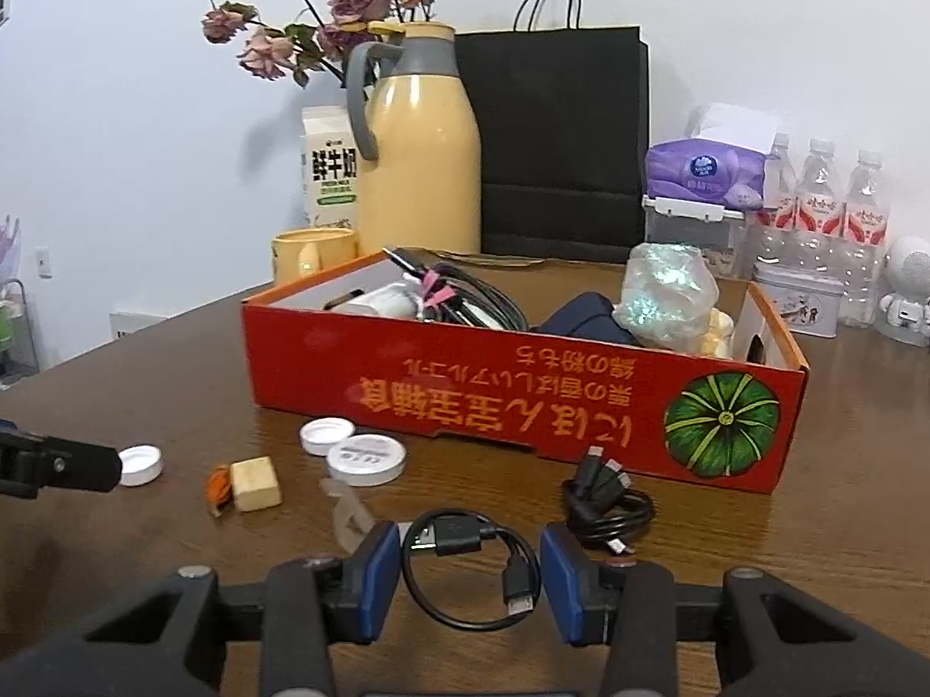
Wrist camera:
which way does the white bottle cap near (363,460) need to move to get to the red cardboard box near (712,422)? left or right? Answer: right
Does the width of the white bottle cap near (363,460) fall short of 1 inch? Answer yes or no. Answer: No
